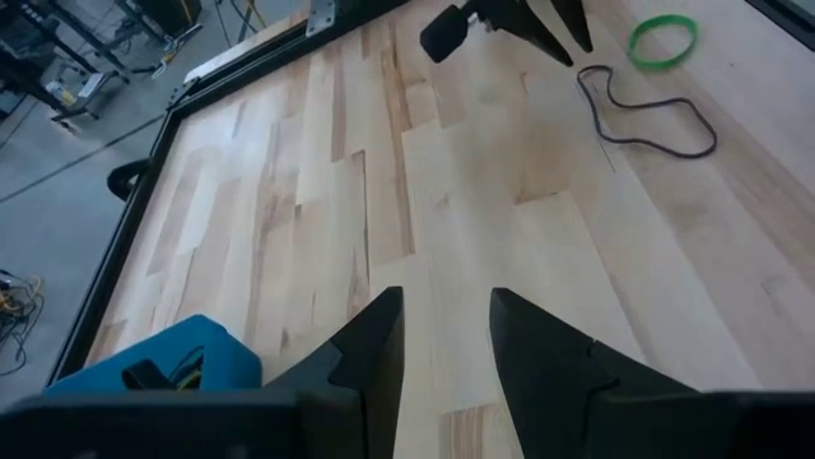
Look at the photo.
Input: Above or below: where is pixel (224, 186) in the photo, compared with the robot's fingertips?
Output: above
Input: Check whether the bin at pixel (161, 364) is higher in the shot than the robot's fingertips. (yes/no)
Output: no
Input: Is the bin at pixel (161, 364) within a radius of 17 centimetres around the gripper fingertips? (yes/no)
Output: no
